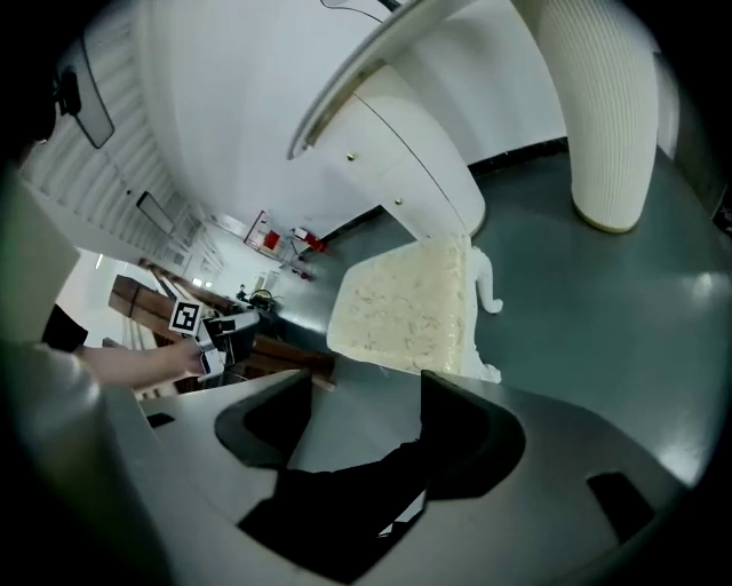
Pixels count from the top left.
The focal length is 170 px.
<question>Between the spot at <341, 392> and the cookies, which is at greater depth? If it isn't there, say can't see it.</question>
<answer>can't see it</answer>
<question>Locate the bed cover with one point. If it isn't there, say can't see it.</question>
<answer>can't see it</answer>
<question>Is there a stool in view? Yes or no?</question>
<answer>Yes.</answer>
